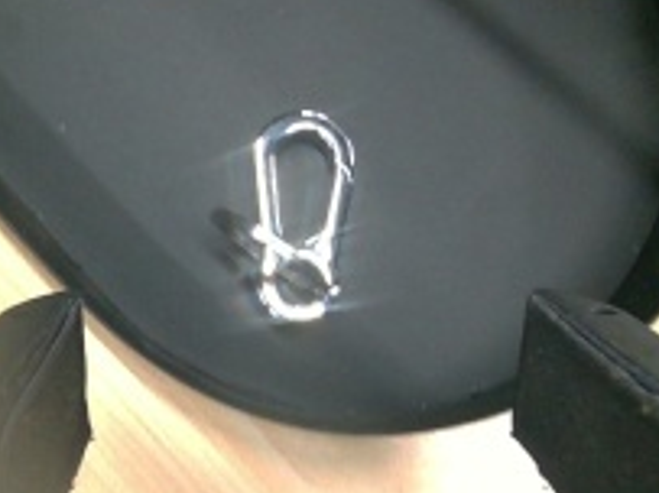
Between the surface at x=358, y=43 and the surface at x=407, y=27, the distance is 0.5 inches.
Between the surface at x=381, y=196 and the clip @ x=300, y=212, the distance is 0.8 inches.
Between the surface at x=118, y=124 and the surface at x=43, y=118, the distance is 0.7 inches.
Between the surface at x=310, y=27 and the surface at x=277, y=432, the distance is 3.8 inches.
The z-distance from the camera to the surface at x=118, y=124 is 6.6 inches.
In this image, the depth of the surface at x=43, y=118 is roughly 6.6 inches.
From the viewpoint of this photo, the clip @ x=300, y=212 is 6.6 inches away.
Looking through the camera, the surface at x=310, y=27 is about 6.9 inches away.
